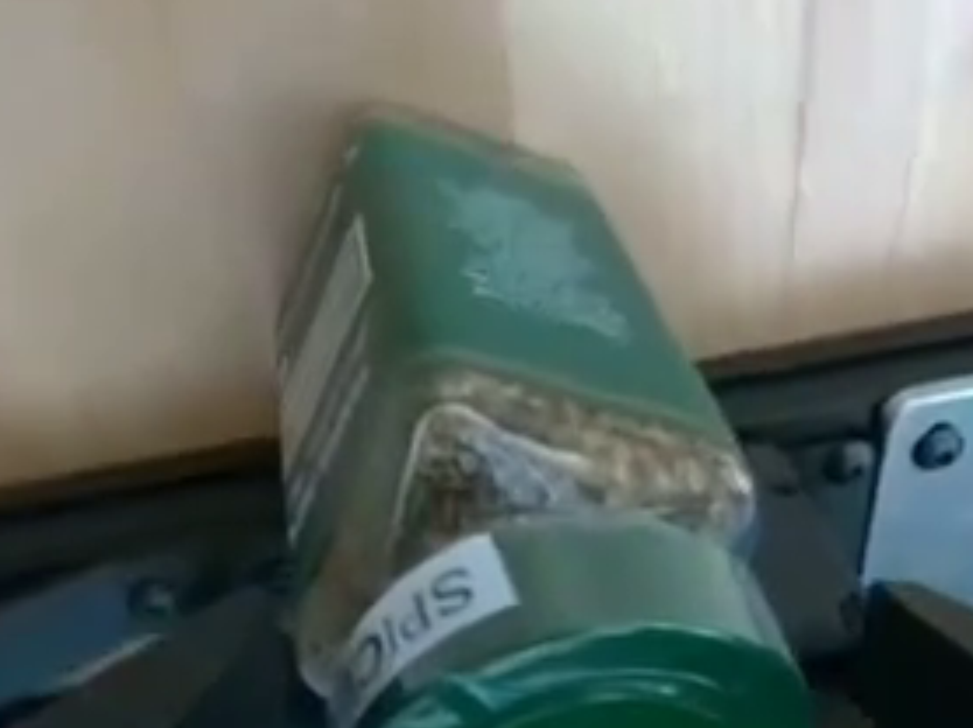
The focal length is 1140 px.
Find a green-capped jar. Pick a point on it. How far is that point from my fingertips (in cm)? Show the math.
Where the fingertips would meet: pixel (562, 642), depth ≈ 10.9 cm
Green-capped jar: pixel (512, 523), depth ≈ 10.3 cm
Ahead = object depth − fingertip depth = 10.3 − 10.9 = -0.6 cm
Right of the fingertips ≈ -0.5 cm
Down from the fingertips ≈ -1.2 cm
Total distance = √(ahead² + right² + down²) = √((-0.6)² + (-0.5)² + (-1.2)²) = 1.4 cm
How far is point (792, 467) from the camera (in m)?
0.19
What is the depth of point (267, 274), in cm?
18.7
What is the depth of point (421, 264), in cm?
13.2
